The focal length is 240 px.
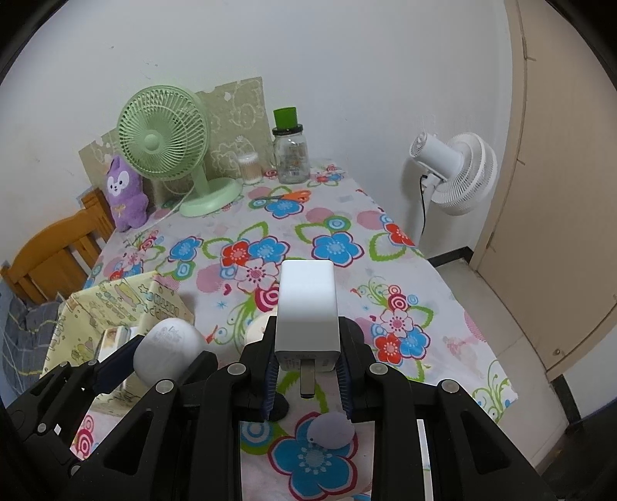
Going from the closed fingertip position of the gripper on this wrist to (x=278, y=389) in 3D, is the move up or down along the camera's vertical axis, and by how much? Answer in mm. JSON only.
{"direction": "down", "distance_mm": 96}

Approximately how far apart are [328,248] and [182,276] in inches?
9.79

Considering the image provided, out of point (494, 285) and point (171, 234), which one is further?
point (494, 285)

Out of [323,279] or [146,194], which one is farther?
[146,194]

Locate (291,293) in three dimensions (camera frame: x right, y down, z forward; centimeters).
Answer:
(-0.6, 1.3, 10.2)

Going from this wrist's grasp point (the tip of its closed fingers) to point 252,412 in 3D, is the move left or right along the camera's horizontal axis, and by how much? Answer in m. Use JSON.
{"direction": "left", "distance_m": 0.019}

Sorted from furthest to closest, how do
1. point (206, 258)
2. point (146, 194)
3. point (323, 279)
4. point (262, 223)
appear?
point (146, 194)
point (262, 223)
point (206, 258)
point (323, 279)

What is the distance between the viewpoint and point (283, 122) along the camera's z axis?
0.458 meters

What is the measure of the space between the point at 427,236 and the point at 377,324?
3.181 ft

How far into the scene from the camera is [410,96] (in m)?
0.570

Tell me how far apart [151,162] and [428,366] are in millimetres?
565

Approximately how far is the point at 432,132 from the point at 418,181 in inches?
8.09

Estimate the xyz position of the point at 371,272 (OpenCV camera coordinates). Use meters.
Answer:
(0.093, 0.012, 0.328)

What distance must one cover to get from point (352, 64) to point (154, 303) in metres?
0.721

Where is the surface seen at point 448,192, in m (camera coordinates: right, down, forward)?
(0.427, -0.216, 0.601)

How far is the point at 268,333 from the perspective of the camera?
0.102 meters

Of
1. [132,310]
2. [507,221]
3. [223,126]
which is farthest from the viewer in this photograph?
[507,221]

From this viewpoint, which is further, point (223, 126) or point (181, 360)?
point (223, 126)

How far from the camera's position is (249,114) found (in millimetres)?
535

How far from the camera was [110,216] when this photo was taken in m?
0.551

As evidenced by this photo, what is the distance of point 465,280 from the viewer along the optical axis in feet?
3.795

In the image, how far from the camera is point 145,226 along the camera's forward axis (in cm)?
52.6

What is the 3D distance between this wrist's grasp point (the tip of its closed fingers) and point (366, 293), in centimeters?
18.9

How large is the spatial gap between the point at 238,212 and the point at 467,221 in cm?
114.3

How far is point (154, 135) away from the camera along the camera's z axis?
0.327m

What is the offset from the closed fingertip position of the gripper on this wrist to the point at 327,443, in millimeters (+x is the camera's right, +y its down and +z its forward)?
(19, 128, 43)

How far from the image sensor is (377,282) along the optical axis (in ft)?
1.025
